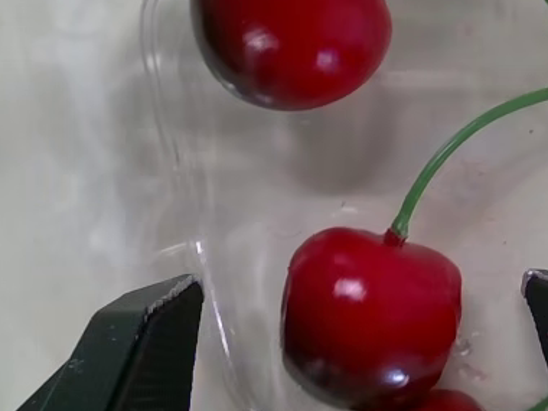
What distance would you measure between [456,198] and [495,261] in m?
0.01

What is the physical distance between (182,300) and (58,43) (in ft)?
0.20

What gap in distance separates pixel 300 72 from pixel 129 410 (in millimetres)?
54

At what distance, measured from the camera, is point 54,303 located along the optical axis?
0.12 meters

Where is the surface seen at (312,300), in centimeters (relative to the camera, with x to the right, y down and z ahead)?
(0.6, 1.6, 9.1)

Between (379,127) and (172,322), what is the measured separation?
0.168ft

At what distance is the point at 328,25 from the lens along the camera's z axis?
8.5cm

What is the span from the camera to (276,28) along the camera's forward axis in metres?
0.09

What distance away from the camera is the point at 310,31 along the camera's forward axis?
0.278 feet

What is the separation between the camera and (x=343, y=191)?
4.23 inches

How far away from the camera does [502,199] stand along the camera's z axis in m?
0.10

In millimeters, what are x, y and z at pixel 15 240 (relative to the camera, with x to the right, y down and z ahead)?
(-56, 8, 125)

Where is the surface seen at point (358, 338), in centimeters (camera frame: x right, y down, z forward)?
(1.3, 2.1, 8.7)

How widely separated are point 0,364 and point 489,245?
0.11m

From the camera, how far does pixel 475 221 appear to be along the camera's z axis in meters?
0.10

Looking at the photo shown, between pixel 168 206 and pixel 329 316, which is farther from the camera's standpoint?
pixel 168 206

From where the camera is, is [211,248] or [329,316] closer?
[329,316]

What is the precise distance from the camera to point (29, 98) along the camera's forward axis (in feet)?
0.41

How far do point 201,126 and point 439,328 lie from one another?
60mm

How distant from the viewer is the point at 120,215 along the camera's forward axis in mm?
119
